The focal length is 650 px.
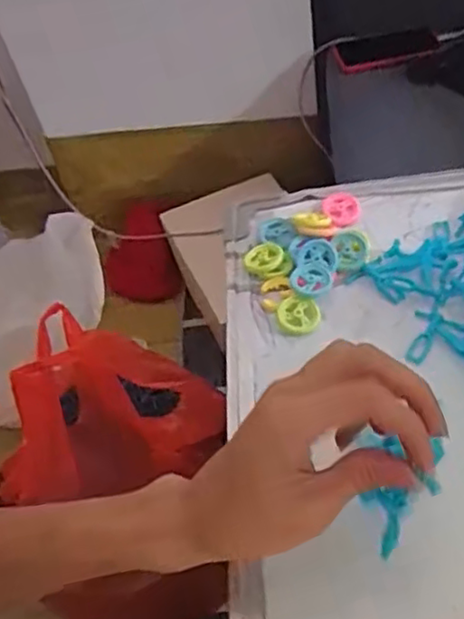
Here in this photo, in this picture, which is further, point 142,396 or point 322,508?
point 142,396

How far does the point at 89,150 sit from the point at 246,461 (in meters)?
1.082

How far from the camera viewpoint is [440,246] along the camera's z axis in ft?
1.540

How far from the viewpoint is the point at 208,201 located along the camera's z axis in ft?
3.997

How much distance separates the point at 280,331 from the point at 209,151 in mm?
889

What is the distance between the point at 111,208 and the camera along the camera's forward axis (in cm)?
136.9

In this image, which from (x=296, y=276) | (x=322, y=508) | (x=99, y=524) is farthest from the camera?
(x=296, y=276)

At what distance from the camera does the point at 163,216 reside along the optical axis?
1250 mm

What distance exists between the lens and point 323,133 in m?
1.251

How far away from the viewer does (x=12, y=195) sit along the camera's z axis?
159.8cm

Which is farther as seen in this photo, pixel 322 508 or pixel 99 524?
pixel 99 524

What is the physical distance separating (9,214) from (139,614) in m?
1.111

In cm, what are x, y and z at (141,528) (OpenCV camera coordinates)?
(-4.2, 10.4, 30.8)

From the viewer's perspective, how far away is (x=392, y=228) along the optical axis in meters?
0.500

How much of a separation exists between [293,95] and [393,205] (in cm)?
73.1

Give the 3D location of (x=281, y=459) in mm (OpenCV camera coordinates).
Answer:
(22, 65, 279)

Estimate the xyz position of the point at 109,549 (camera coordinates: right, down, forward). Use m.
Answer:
(-0.059, 0.116, 0.316)

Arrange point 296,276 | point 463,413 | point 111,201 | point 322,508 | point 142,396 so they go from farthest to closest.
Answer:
point 111,201 > point 142,396 > point 296,276 > point 463,413 > point 322,508

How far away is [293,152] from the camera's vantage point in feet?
4.219

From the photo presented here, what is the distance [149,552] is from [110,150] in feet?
3.457

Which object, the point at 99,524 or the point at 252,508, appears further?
the point at 99,524

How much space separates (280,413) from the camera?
0.285 m

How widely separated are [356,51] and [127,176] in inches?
19.17
